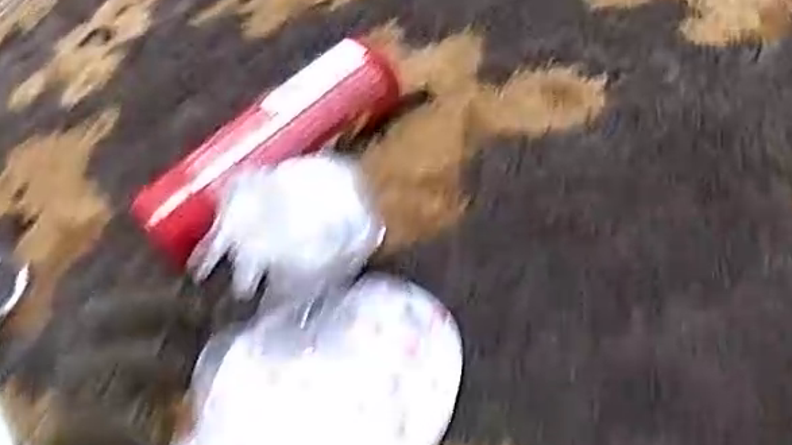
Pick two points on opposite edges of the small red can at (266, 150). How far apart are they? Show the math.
True size ≈ 9.3 cm
Edge pixels: (149, 238), (388, 60)
Size in the image = √((388 − 149)² + (238 − 60)²) = 298 px
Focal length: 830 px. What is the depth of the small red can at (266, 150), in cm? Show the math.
Distance = focal length × true size ÷ size in the image = 830 × 9.3 ÷ 298 = 25.9 cm
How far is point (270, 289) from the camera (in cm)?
22.8
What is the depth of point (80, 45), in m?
0.431
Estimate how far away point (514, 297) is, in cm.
20.3
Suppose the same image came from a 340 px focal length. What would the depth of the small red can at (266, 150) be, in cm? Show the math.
Distance = focal length × true size ÷ size in the image = 340 × 9.3 ÷ 298 = 10.6 cm
